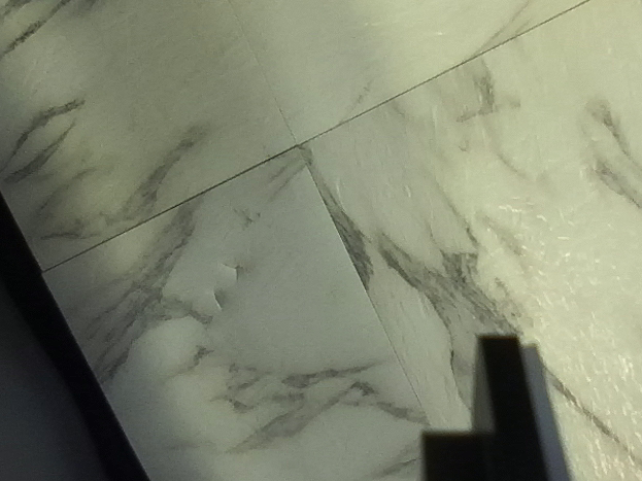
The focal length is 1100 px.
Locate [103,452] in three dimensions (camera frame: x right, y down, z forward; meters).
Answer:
(-0.118, 0.116, 0.613)

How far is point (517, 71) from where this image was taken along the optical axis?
1.766 feet

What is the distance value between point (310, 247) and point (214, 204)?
0.053 m

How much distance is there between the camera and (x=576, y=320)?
545 mm

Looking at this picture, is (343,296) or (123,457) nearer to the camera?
(343,296)

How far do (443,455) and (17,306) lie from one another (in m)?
0.514

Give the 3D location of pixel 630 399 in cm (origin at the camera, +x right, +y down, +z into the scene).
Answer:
(15.2, 7.7, 54.2)

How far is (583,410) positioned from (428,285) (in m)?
0.099

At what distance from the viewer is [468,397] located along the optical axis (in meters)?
0.561

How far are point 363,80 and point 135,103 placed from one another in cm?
11.6

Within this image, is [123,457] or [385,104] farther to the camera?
[123,457]

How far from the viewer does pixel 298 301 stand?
575 mm

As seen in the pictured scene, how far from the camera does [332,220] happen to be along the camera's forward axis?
22.32 inches

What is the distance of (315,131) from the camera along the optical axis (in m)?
0.564

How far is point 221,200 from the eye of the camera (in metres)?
0.578

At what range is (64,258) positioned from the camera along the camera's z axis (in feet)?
1.972

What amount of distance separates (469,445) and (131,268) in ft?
1.561

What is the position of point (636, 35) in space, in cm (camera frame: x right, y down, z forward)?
(14.4, -9.3, 52.5)

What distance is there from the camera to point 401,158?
0.556 m

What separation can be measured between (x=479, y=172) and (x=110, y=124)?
18.7cm
